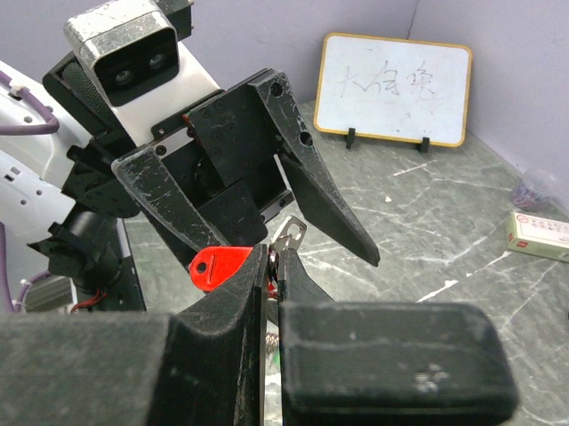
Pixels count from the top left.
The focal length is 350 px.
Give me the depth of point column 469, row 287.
The camera is 52.2 cm from point column 469, row 287.
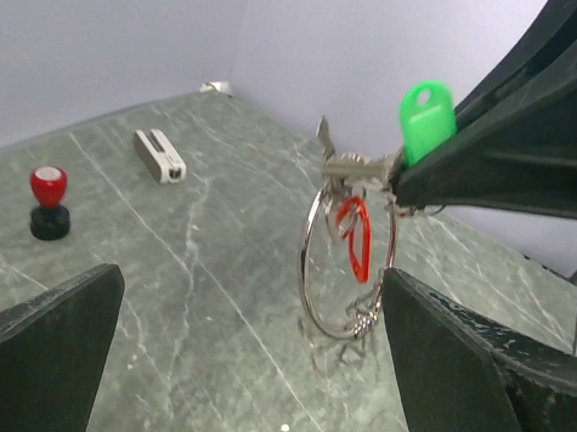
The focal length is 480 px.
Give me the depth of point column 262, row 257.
The camera is 56.9 cm from point column 262, row 257.
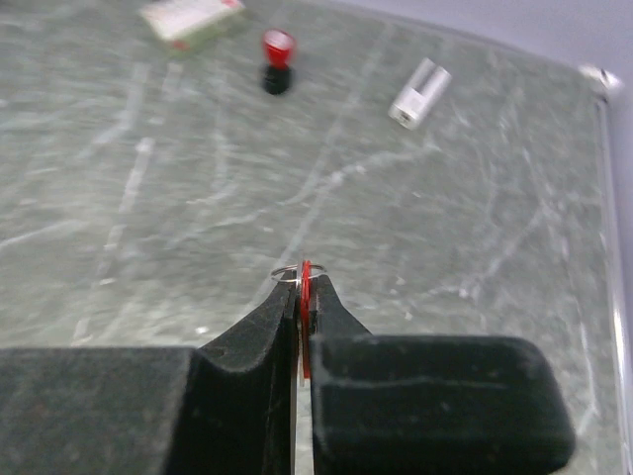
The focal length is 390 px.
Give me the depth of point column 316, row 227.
The camera is 45.9 cm from point column 316, row 227.
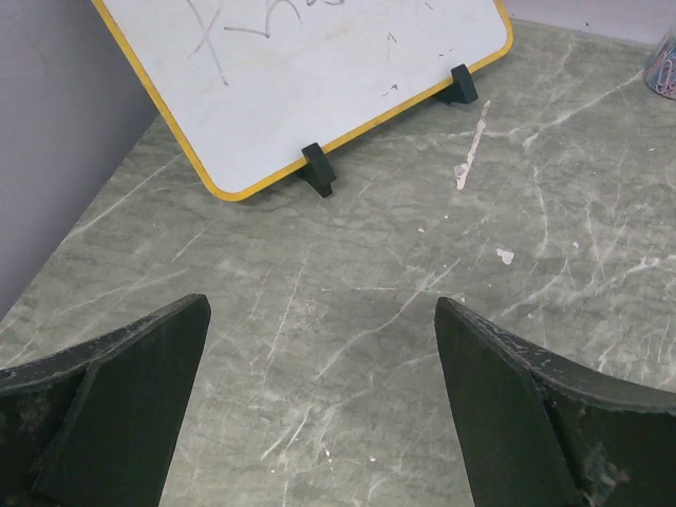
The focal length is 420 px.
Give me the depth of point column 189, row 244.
The camera is 31.3 cm from point column 189, row 244.
